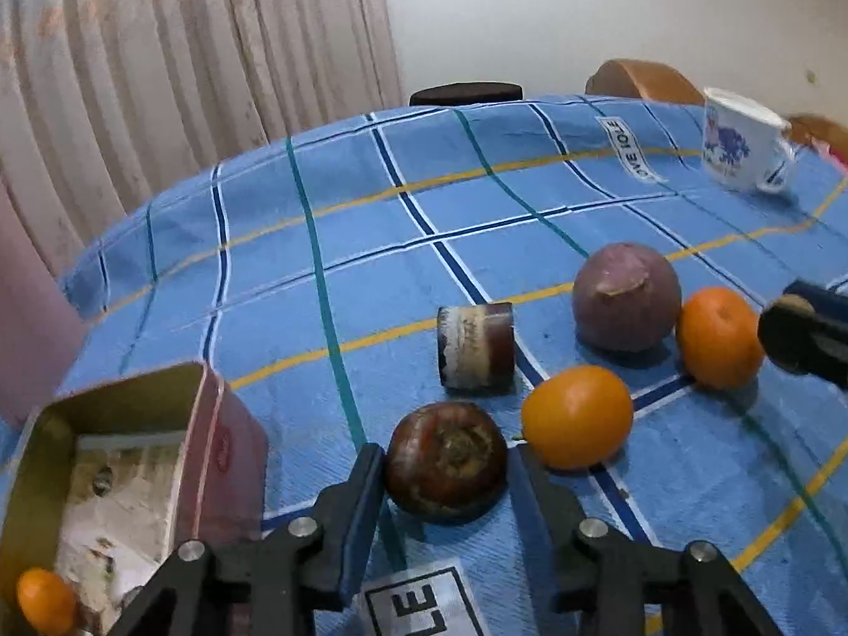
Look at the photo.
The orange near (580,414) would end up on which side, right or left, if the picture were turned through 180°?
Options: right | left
left
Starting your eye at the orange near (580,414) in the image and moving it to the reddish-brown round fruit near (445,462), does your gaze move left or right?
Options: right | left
left
